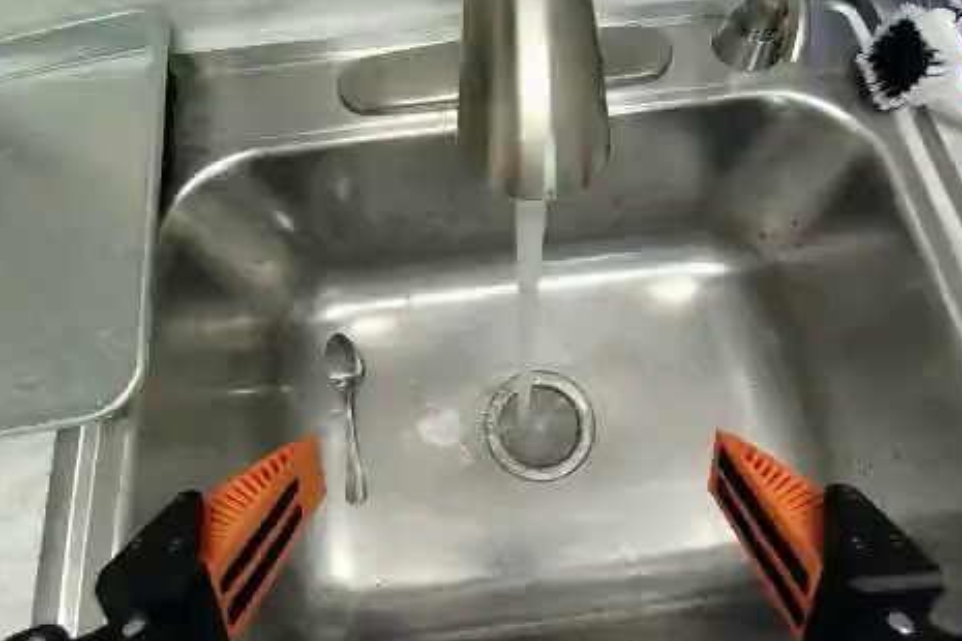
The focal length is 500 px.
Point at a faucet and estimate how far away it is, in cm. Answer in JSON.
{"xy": [530, 123], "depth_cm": 15.1}
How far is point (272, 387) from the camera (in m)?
0.458
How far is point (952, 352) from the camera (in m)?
0.326
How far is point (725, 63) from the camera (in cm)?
39.1
